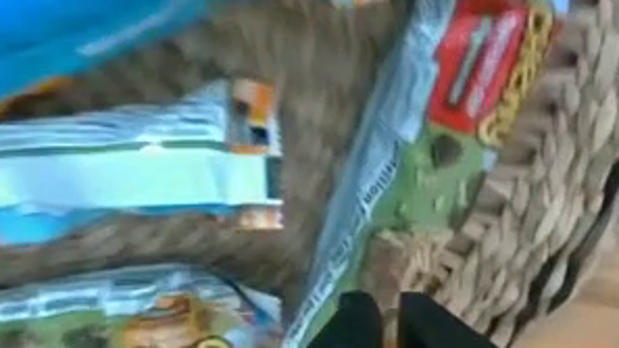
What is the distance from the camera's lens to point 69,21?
0.157 meters

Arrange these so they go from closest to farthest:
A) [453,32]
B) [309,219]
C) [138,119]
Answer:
[453,32], [138,119], [309,219]

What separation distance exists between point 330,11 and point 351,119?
0.028 metres

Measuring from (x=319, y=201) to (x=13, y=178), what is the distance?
0.263ft

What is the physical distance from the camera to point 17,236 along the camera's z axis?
190mm

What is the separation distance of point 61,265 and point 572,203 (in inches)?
5.92

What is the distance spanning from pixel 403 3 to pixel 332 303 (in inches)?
2.99

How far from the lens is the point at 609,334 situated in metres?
0.191

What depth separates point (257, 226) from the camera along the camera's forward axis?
16.5 cm

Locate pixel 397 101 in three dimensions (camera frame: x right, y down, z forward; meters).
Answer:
(0.021, -0.017, 0.159)

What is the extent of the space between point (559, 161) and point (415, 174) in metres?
0.045

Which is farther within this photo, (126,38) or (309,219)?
(309,219)

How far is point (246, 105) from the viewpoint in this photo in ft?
0.561

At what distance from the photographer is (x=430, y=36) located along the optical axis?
149mm

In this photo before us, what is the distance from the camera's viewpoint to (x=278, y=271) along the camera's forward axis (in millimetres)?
198

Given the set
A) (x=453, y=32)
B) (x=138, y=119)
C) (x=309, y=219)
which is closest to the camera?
(x=453, y=32)

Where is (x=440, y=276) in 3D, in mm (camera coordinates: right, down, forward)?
(38, 29, 191)

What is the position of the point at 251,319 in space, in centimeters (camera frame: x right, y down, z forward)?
(-1.6, 4.0, 18.6)

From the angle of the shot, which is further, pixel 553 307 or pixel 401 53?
pixel 553 307

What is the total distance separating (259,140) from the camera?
167 millimetres

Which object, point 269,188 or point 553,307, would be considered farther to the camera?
point 553,307

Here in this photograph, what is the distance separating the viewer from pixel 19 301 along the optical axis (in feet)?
0.648
